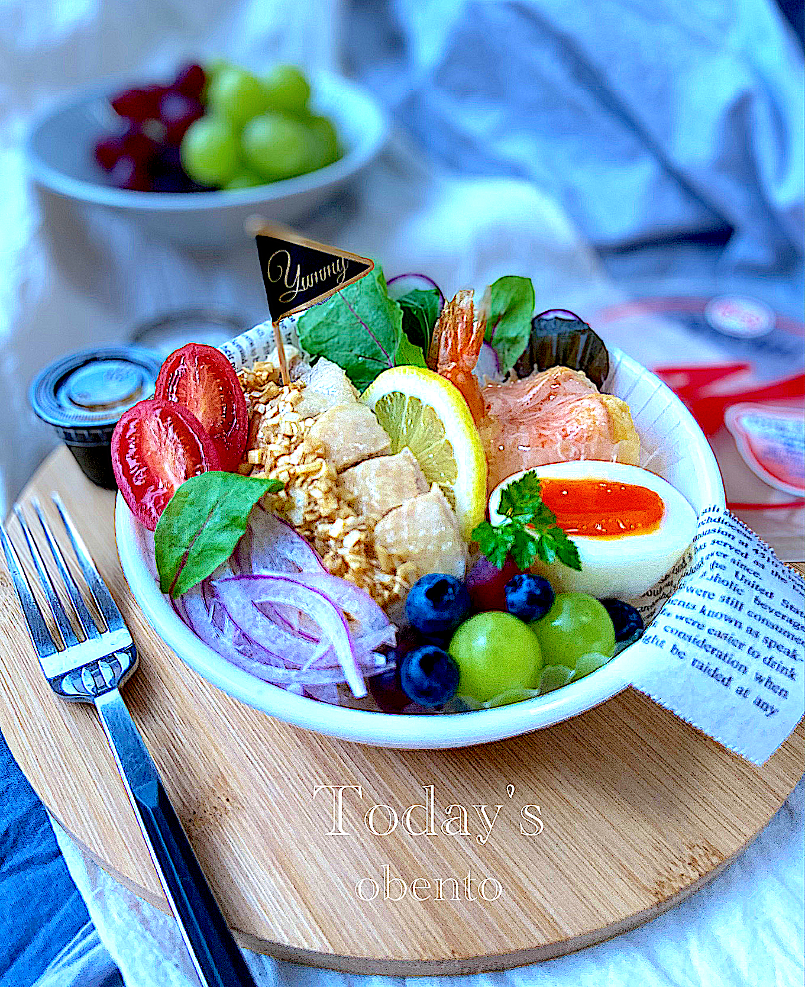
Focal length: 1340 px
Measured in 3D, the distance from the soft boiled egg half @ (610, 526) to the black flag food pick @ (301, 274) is 10.5 centimeters.
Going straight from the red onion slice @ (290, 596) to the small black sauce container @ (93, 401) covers 12.0 centimeters.
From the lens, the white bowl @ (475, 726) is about 31.6 centimeters away.
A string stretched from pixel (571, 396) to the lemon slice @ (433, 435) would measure 4.8 centimeters.
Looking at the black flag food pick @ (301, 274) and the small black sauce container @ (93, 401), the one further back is the small black sauce container.
